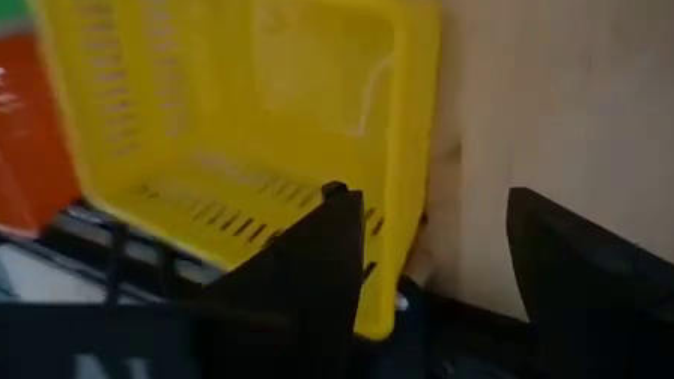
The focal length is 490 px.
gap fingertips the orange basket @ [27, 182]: 25.8 cm
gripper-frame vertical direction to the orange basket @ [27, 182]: down
